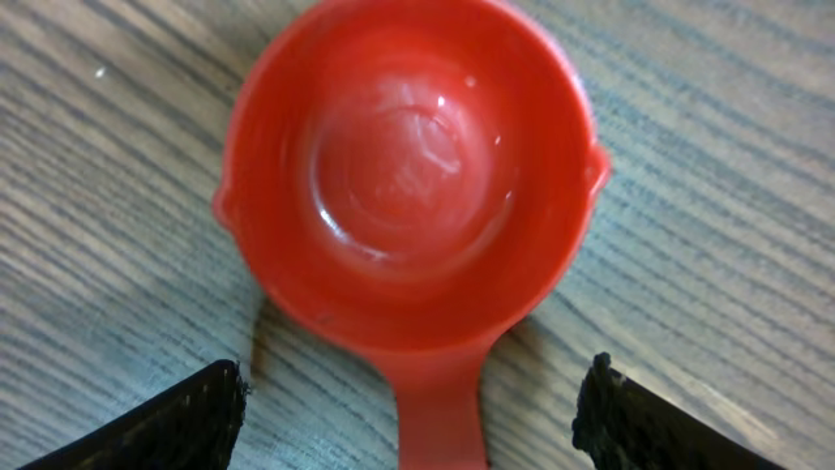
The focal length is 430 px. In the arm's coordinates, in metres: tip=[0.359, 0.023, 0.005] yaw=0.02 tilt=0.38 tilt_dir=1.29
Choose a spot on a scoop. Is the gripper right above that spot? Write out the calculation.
Scoop: at (415, 162)
Spot straight below the gripper: (415, 385)
Offset right in the picture ≈ 0.000 m
Offset up in the picture ≈ 0.050 m
Picture right, in the arm's axes = (cos(yaw), sin(yaw)) = (cos(0.02), sin(0.02)) = (1.000, 0.020)
Picture up, in the arm's axes = (-sin(yaw), cos(yaw)) = (-0.020, 1.000)
Move = offset right × picture right + offset up × picture up = 0.000 × (1.000, 0.020) + 0.050 × (-0.020, 1.000) = (-0.001, 0.050) m
New position = tip + move = (0.359, 0.023) + (-0.001, 0.050) = (0.358, 0.073) m
Distance to move = √((-0.001)² + 0.050²) = 0.050 m
Lined up (within 0.02 m)? 0.050 ≥ 0.02, so no
